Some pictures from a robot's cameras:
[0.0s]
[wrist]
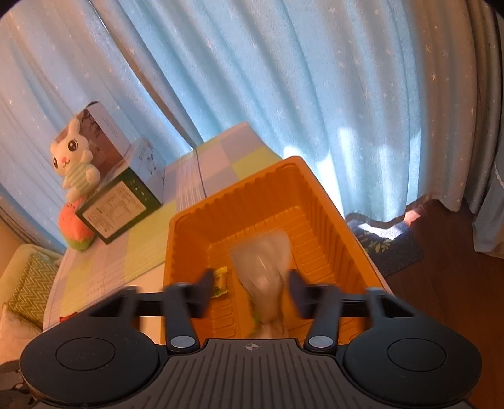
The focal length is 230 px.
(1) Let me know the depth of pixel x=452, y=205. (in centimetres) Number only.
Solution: 86.0
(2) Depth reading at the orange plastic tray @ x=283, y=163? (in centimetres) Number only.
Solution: 32.0
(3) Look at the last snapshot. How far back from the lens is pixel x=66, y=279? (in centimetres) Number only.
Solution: 54.2
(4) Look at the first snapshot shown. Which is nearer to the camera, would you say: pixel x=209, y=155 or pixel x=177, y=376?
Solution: pixel x=177, y=376
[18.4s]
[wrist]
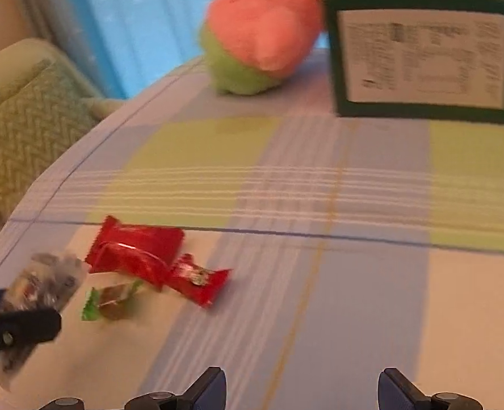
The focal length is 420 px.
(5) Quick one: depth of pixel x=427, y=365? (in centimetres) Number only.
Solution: 19.3
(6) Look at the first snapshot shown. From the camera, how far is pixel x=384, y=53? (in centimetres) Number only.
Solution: 48.5
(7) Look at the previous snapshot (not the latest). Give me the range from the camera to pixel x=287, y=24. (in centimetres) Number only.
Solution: 48.4
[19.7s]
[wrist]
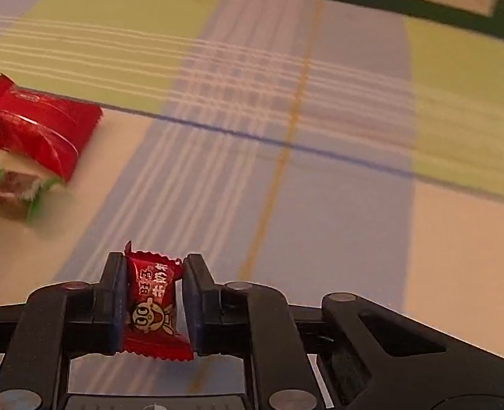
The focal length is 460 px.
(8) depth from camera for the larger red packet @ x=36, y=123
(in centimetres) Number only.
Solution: 21.5
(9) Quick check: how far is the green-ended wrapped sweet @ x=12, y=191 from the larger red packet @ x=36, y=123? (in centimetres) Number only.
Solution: 3.9
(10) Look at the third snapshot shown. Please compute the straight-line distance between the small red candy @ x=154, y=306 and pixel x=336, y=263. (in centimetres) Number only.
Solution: 10.3
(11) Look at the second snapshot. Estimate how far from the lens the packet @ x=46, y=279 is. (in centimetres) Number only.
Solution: 21.5
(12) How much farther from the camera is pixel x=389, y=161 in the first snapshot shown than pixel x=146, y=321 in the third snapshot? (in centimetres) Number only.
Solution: 63.8
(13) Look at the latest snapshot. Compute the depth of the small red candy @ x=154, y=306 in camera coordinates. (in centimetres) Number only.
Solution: 12.6
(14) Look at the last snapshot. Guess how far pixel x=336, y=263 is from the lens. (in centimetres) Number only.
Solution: 20.7
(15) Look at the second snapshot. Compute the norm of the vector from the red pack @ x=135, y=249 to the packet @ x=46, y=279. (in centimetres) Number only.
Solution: 7.8
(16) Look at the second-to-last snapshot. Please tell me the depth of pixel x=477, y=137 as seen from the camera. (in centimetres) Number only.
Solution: 34.6
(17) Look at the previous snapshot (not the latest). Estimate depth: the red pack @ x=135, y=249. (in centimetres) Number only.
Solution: 28.4
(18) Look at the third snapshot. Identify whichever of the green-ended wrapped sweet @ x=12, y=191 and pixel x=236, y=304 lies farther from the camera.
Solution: green-ended wrapped sweet @ x=12, y=191
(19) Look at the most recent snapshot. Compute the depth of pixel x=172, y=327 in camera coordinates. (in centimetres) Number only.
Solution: 12.5
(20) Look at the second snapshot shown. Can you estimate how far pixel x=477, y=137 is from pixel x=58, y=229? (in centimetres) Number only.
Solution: 39.6
